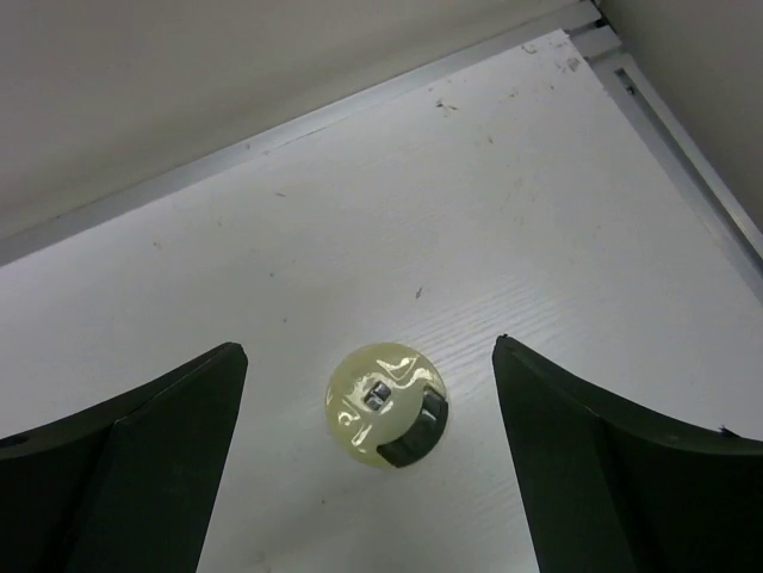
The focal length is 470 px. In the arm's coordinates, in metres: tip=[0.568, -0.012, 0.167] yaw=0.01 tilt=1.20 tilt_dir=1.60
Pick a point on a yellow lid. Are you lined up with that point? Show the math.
Yellow lid: pixel (384, 404)
Spot straight below the gripper: (376, 368)
Error right in the image ~ 0.003 m
Error up in the image ~ -0.013 m
Image right, in the arm's axes = (cos(yaw), sin(yaw)) = (cos(0.01), sin(0.01)) = (1.000, 0.010)
Image up, in the arm's axes = (-sin(yaw), cos(yaw)) = (-0.010, 1.000)
Move = error right * image right + error up * image up = 0.003 * (1.000, 0.010) + (-0.013) * (-0.010, 1.000) = (0.003, -0.013) m
Goal = tip + move = (0.568, -0.012) + (0.003, -0.013) = (0.571, -0.025) m
Length of the move = sqrt(0.003**2 + (-0.013)**2) = 0.013 m
Lined up (within 0.02 m)? 0.013 < 0.02, so yes
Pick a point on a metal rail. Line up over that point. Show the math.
Metal rail: pixel (668, 131)
Spot straight below the gripper: (376, 368)
Error right in the image ~ 0.198 m
Error up in the image ~ 0.178 m
Image right, in the arm's axes = (cos(yaw), sin(yaw)) = (cos(0.01), sin(0.01)) = (1.000, 0.010)
Image up, in the arm's axes = (-sin(yaw), cos(yaw)) = (-0.010, 1.000)
Move = error right * image right + error up * image up = 0.198 * (1.000, 0.010) + 0.178 * (-0.010, 1.000) = (0.196, 0.180) m
Goal = tip + move = (0.568, -0.012) + (0.196, 0.180) = (0.764, 0.168) m
Length of the move = sqrt(0.196**2 + 0.180**2) = 0.266 m
Already lined up (within 0.02 m)? 0.266 >= 0.02, so no
